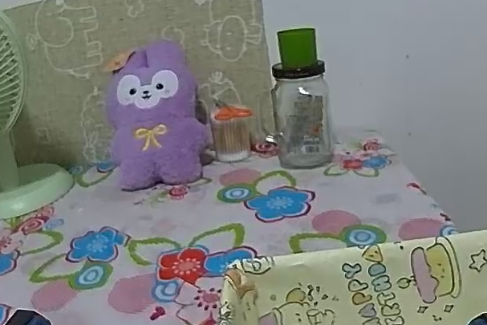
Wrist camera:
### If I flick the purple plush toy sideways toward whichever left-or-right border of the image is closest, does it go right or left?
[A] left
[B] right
A

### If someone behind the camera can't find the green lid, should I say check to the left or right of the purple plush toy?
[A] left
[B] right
B

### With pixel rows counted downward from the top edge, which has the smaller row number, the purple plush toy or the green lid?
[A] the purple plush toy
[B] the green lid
B

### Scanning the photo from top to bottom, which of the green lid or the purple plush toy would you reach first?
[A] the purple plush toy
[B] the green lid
B

